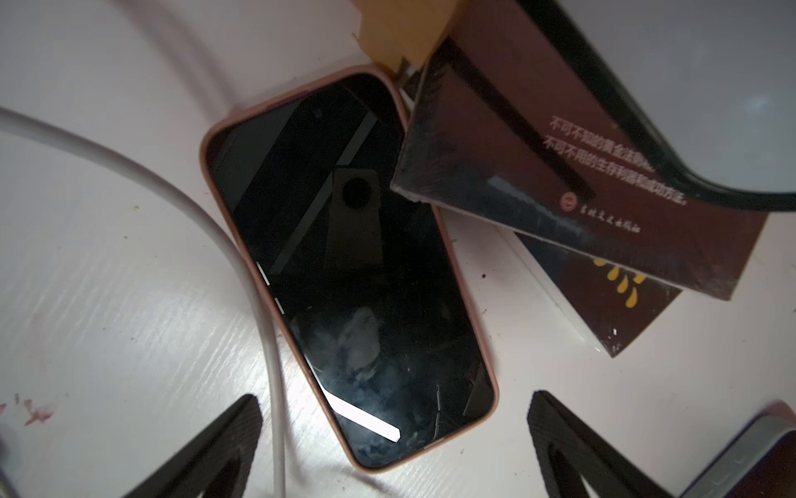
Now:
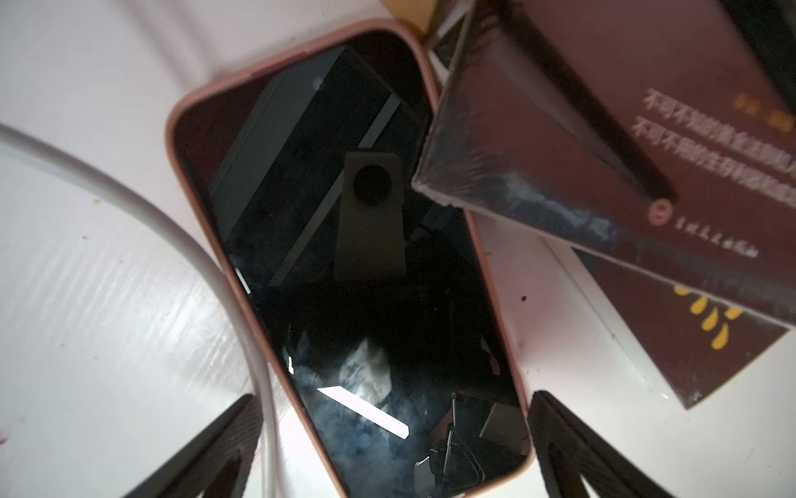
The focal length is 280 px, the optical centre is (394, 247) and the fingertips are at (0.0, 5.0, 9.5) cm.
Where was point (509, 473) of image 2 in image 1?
[480, 418]
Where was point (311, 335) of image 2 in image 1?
[314, 310]
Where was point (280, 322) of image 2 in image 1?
[287, 299]
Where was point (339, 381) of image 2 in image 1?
[338, 346]
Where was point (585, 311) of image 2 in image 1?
[532, 284]
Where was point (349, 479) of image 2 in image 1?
[347, 429]
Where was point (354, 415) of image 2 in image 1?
[351, 374]
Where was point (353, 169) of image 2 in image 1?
[341, 182]
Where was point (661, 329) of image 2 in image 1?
[587, 294]
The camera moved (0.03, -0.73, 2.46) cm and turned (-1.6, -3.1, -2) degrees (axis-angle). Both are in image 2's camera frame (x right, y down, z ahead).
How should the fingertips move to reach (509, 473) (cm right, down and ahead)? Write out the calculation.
Match in image 1: (480, 418)
Lens distortion: small
With the camera's turn undone = (480, 418) rotated by (1.6, 3.1, 2) degrees = (489, 413)
Parallax in y = 413 - 473 = -60 px
Pixels from centre = 413 - 247 = 166 px
Depth = (focal length · move down - pixels from centre · move ahead) / parallax = (280 · (-0.73) - 166 · 2.46) / (-60) = (-204.4 - 408.36) / (-60) = -612.76 / (-60) = 10.2 cm
Right of the camera ≈ 4.2 cm
Down from the camera ≈ 7.8 cm
From the fingertips = (right, down, depth) - fingertips = (4.2, 7.8, 10.2) - (0.0, 5.0, 9.5) = (4.2, 2.8, 0.7) cm
Is that point where the fingertips would close? no
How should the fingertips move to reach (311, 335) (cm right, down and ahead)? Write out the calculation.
Match in image 1: (314, 310)
Lens distortion: small
With the camera's turn undone = (314, 310) rotated by (1.6, 3.1, 2) degrees = (329, 299)
Parallax in y = 299 - 335 = -36 px
Pixels from centre = 299 - 247 = 52 px
Depth = (focal length · move down - pixels from centre · move ahead) / parallax = (280 · (-0.73) - 52 · 2.46) / (-36) = (-204.4 - 127.92) / (-36) = -332.32 / (-36) = 9.2 cm
Right of the camera ≈ -2.8 cm
Down from the camera ≈ 2.7 cm
From the fingertips = (right, down, depth) - fingertips = (-2.8, 2.7, 9.2) - (0.0, 5.0, 9.5) = (-2.8, -2.3, -0.3) cm
Is that point where the fingertips would close? no
